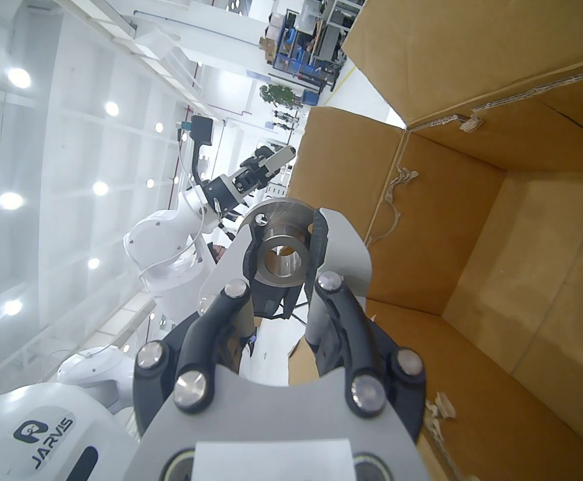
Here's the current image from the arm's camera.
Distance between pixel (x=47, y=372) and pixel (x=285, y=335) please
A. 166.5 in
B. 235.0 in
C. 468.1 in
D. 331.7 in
A. 166.5 in
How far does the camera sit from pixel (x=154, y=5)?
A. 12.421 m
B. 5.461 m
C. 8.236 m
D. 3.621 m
D. 3.621 m
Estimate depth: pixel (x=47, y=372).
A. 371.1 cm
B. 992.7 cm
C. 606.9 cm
A. 371.1 cm
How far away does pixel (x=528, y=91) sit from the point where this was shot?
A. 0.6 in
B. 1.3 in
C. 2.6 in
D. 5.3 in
D. 5.3 in
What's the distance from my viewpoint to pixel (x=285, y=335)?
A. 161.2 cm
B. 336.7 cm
B. 336.7 cm
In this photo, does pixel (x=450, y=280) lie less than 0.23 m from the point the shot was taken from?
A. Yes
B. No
B. No
